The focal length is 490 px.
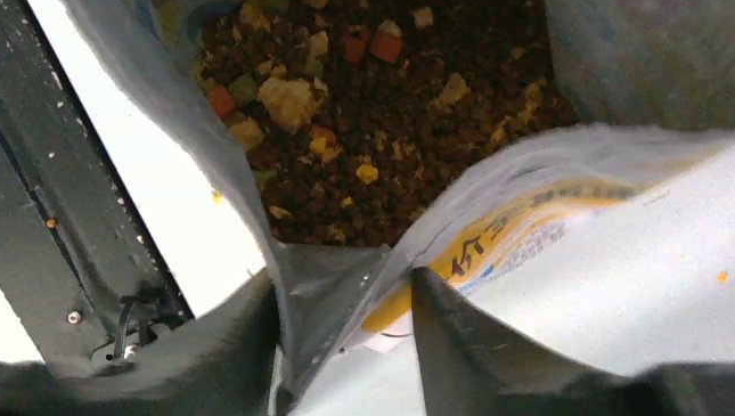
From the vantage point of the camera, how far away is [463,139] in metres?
0.27

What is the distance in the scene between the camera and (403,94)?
0.27 m

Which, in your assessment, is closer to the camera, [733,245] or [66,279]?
[66,279]

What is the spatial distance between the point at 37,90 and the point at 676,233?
52.6cm

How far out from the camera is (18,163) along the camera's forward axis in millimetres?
362

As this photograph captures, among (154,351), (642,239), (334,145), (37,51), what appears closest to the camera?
(154,351)

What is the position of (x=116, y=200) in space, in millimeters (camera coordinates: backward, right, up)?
(-373, -196, 6)

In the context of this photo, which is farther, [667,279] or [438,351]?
[667,279]

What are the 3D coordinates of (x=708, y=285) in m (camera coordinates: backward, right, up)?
(-0.433, 0.295, -0.067)

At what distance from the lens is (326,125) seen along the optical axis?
0.26 meters

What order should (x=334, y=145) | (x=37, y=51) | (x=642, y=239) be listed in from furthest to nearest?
1. (x=642, y=239)
2. (x=37, y=51)
3. (x=334, y=145)

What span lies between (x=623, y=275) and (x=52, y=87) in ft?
1.58

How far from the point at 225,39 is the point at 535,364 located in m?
0.23

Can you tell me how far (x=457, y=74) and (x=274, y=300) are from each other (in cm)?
18.7

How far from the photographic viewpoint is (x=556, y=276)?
0.42 metres

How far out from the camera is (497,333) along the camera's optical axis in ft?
0.30

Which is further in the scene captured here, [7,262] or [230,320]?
[7,262]

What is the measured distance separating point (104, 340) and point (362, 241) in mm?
261

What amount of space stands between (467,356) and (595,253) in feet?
1.25

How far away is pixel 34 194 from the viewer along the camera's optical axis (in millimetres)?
366

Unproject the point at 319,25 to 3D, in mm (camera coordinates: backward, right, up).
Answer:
(-259, -25, 96)

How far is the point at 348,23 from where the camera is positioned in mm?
261

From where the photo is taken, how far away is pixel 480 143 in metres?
0.27
